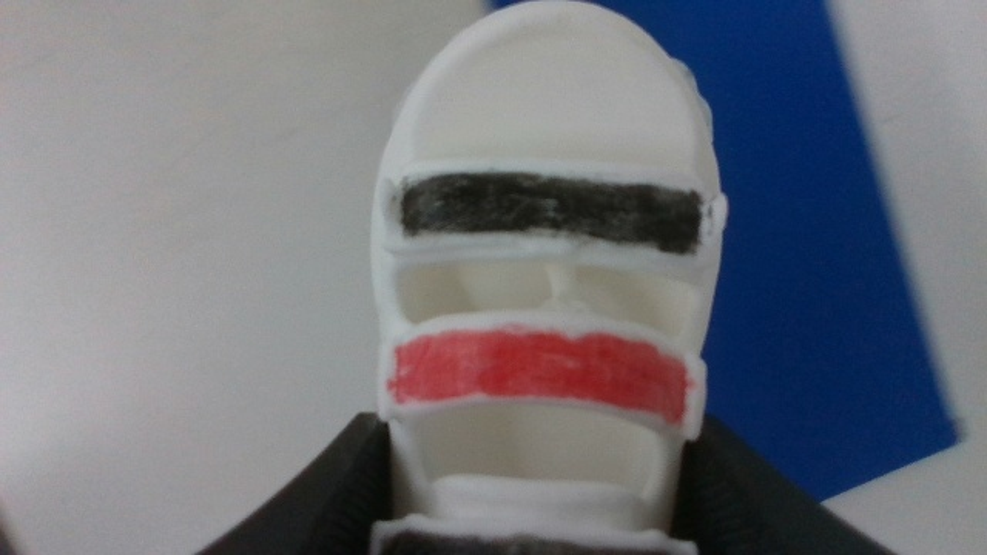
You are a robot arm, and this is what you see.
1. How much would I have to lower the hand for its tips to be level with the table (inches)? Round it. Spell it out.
Four inches
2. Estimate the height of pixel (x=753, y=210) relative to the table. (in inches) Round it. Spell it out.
Zero inches
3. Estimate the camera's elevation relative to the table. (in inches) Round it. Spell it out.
Nine inches
